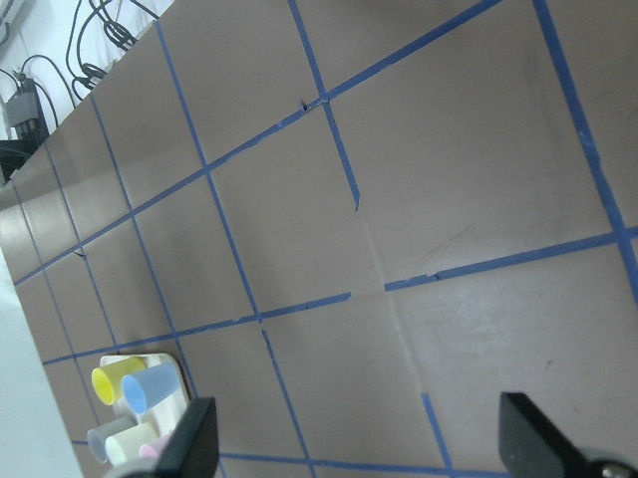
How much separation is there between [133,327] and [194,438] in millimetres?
913

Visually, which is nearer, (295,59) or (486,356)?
(486,356)

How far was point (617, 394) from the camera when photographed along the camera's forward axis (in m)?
0.430

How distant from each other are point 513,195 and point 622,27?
0.528 feet

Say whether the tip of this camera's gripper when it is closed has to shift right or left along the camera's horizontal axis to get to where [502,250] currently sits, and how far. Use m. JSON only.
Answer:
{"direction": "right", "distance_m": 0.171}

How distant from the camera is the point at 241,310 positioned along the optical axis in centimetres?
73.0

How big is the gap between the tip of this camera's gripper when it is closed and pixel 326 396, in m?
0.527

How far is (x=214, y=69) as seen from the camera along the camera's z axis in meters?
0.654

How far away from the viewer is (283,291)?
66.6cm

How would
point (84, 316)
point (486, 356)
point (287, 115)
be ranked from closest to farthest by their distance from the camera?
point (486, 356) → point (287, 115) → point (84, 316)

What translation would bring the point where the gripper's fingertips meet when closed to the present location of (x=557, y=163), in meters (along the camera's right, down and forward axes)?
(0.203, -0.126, 0.260)

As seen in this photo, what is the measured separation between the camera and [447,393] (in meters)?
0.540

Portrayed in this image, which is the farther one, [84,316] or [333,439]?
[84,316]

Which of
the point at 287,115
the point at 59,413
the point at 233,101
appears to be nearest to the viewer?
the point at 287,115

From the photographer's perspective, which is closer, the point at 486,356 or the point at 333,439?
the point at 486,356

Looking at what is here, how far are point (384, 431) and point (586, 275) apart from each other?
33.0cm

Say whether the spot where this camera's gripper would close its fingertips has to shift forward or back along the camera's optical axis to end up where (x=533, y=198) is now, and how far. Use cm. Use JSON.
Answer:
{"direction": "forward", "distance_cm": 27.8}

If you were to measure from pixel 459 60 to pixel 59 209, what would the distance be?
36.82 inches

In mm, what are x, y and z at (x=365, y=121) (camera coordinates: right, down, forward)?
(50, -134, 529)

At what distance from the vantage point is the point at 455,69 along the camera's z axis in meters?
0.456

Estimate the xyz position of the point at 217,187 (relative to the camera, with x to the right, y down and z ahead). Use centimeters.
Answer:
(-15.6, -7.8, 70.2)

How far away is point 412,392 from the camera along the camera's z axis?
569mm

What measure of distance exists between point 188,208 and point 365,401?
40.6 cm

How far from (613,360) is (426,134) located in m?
0.281

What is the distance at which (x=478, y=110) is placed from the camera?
1.481 ft

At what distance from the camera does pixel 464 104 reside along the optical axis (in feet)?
1.503

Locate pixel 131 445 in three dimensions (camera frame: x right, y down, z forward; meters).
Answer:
(-0.389, 0.423, 0.947)
